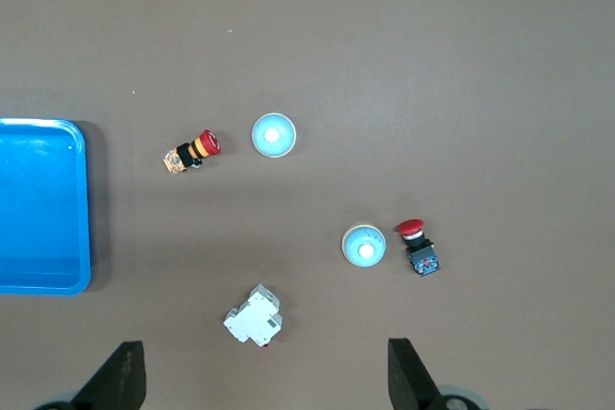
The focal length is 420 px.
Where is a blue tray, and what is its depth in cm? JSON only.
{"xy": [18, 216], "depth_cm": 63.5}
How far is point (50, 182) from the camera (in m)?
0.625
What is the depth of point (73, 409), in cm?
10.7
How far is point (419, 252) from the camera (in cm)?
59.5
